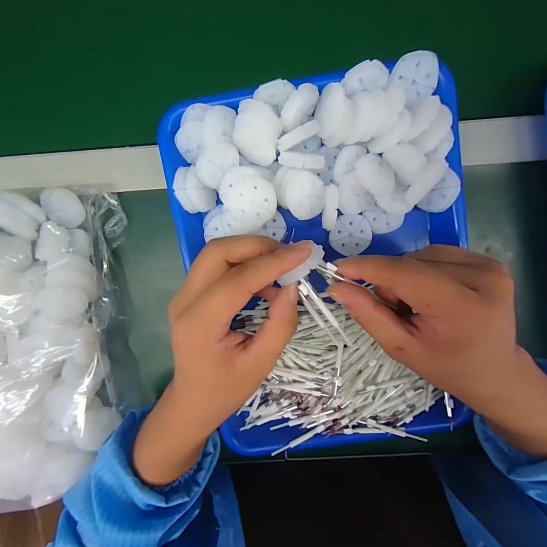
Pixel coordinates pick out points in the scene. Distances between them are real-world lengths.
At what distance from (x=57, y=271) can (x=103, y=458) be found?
16.4 cm

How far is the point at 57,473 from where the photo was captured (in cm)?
28.0

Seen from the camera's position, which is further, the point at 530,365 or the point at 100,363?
the point at 100,363

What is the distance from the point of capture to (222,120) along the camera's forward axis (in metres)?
0.224

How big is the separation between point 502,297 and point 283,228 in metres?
0.170

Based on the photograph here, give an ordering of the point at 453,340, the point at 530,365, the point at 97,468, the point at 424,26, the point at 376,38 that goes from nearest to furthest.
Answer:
the point at 453,340, the point at 530,365, the point at 97,468, the point at 424,26, the point at 376,38

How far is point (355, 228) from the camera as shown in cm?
26.1

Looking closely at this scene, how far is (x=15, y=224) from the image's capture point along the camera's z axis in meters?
0.257

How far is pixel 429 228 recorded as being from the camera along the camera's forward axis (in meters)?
0.263

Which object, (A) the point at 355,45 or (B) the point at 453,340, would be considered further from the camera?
(A) the point at 355,45

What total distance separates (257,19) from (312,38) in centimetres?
14.0

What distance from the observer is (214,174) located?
0.233 meters

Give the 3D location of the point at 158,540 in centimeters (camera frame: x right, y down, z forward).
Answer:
(-9.0, 21.0, 21.9)

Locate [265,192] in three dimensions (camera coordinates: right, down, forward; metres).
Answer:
(-0.007, -0.065, 0.224)

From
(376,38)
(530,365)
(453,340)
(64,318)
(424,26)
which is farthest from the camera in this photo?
(376,38)

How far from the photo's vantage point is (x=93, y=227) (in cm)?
26.1

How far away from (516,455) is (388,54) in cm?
81.3

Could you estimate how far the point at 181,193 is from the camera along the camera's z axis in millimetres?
232

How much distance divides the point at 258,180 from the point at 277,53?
708 mm

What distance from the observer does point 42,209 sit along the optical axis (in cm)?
26.1

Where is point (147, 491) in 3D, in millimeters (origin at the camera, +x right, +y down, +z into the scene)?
(-100, 173, 221)

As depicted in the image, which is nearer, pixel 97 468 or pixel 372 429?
pixel 97 468

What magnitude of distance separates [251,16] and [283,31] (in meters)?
0.086
